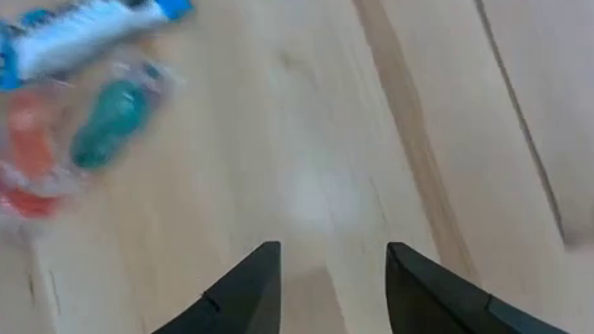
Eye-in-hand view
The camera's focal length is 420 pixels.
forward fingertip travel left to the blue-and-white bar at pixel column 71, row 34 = 9.6 cm.
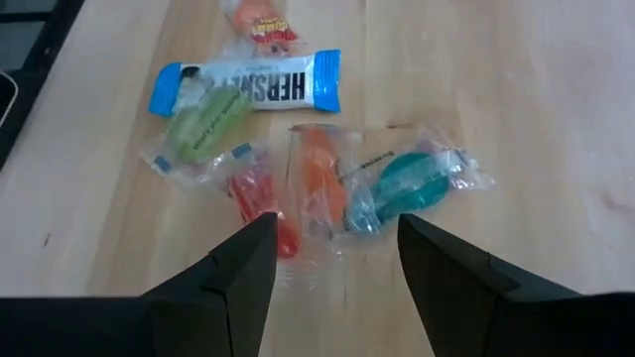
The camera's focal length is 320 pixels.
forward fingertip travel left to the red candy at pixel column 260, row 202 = 2.2 cm.
